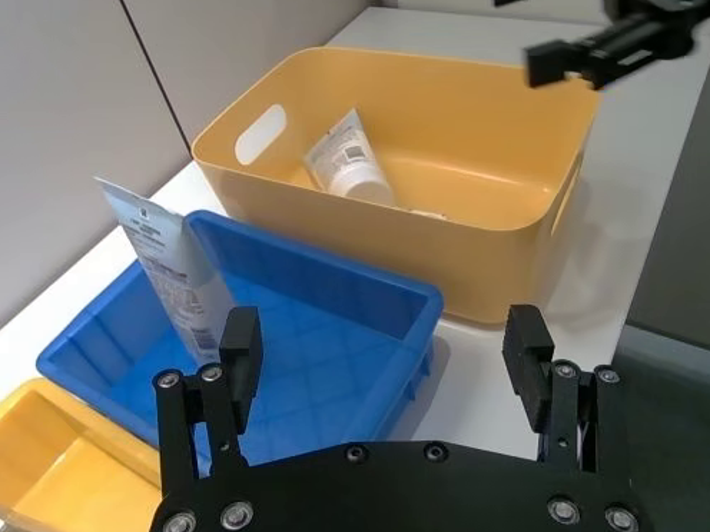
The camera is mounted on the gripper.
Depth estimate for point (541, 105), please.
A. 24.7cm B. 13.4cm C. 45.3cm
C
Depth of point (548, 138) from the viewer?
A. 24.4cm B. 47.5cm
B
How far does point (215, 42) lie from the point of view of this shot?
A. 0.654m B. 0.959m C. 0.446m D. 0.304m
A
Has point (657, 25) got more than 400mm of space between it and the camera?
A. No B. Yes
A
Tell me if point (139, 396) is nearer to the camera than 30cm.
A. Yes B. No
B
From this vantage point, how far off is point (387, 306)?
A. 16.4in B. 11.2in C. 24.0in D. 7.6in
A
